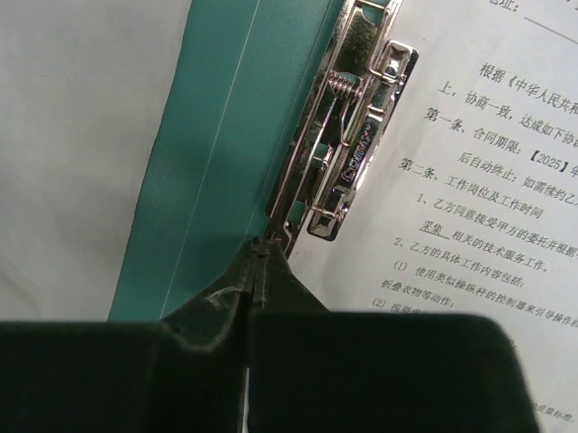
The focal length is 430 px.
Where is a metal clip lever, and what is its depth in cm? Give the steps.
Position in the image: (366, 66)
Edges: (307, 103), (381, 132)
Size in the image = sqrt((381 - 307)^2 + (132 - 103)^2) = 79 px
Physical size: about 2.5 cm
Depth = focal length * physical size / size in the image = 430 * 2.5 / 79 = 13.6 cm
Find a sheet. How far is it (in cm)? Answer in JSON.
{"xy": [20, 49], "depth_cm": 12.8}
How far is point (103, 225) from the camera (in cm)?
15.1
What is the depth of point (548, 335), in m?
0.17
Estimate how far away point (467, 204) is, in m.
0.15
